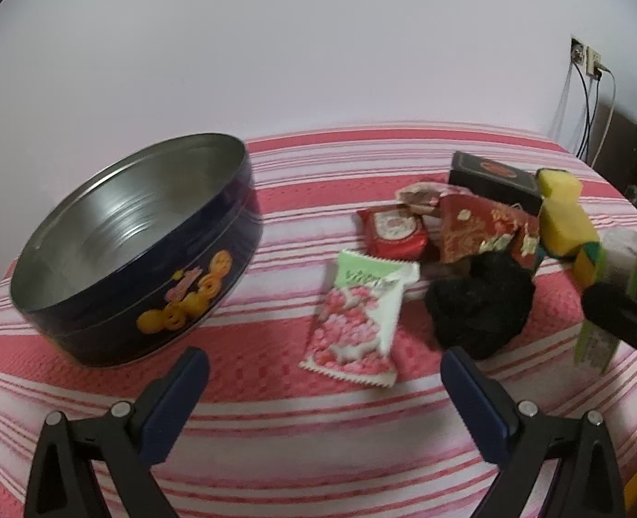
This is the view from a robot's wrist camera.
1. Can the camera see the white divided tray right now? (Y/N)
N
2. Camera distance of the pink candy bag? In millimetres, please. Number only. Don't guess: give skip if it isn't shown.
160
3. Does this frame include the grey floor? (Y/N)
N
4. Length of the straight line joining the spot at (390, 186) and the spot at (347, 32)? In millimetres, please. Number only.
271
